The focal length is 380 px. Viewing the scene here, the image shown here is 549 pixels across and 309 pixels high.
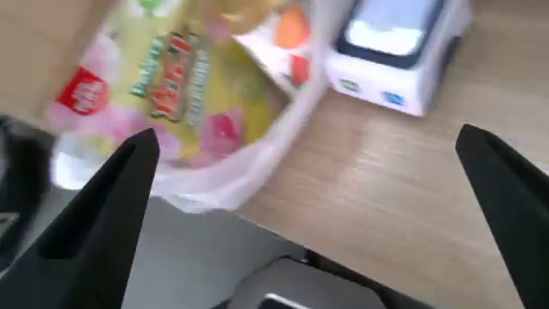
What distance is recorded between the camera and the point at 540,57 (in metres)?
0.306

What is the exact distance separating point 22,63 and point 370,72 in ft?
1.941

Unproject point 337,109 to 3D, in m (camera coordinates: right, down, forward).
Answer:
(0.061, -0.043, 0.364)

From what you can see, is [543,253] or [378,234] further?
[378,234]

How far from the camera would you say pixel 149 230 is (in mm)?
1310

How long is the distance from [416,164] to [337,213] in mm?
78

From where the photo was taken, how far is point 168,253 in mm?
1240

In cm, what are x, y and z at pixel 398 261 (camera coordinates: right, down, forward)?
(9.7, 8.5, 29.7)

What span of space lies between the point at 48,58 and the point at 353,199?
0.592 metres

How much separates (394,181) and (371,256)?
2.55 inches

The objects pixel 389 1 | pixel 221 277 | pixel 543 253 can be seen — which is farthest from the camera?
pixel 221 277

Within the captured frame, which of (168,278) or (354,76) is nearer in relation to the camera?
(354,76)

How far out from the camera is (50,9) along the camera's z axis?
0.623 m

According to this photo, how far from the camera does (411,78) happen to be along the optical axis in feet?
0.923

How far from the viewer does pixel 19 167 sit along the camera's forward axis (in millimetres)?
1534

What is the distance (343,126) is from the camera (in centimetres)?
35.6

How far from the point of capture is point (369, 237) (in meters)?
0.312

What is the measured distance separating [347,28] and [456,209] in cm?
16.9

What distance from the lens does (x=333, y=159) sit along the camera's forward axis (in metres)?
0.348

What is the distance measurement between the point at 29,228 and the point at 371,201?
5.460 ft

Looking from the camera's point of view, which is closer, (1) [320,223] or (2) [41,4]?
(1) [320,223]

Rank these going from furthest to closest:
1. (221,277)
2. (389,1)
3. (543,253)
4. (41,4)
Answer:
(221,277)
(41,4)
(389,1)
(543,253)

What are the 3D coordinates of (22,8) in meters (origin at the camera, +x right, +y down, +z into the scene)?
(-0.391, -0.227, 0.590)
